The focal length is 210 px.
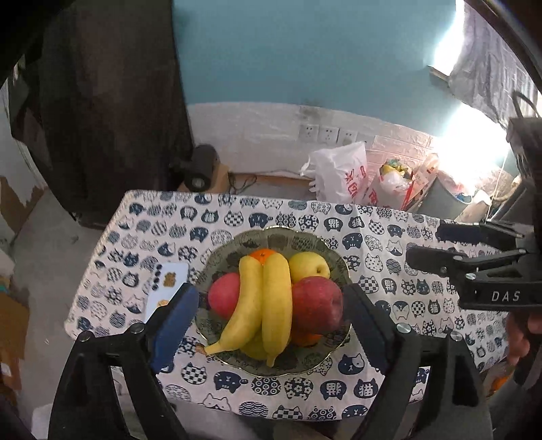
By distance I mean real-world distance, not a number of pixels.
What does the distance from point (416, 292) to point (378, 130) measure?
723 mm

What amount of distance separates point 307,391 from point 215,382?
0.132 metres

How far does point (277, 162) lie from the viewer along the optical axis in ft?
3.185

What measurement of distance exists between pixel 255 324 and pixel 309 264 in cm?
11.6

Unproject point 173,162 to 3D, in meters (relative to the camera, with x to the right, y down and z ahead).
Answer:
(-0.407, -0.278, 0.782)

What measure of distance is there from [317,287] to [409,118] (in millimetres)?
890

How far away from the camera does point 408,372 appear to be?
47mm

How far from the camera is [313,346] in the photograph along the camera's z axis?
0.911ft

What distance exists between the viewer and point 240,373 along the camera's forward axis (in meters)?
0.246

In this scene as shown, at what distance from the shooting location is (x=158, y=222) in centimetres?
42.1

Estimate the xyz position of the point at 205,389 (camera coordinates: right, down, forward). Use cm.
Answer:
(-9.2, 23.0, 22.0)

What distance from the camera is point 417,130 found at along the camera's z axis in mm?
690

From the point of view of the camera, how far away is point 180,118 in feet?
2.440

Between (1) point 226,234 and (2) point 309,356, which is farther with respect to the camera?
(1) point 226,234

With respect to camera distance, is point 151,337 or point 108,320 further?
point 108,320

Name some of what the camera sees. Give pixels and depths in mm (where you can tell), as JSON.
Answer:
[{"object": "phone", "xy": [170, 284], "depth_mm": 339}, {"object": "orange", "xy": [263, 254]}, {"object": "green patterned bowl", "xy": [325, 247], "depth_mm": 337}, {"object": "large red apple", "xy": [316, 304], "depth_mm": 218}, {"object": "yellow apple", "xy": [308, 267], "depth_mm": 288}]

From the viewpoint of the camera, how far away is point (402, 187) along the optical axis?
0.680 metres
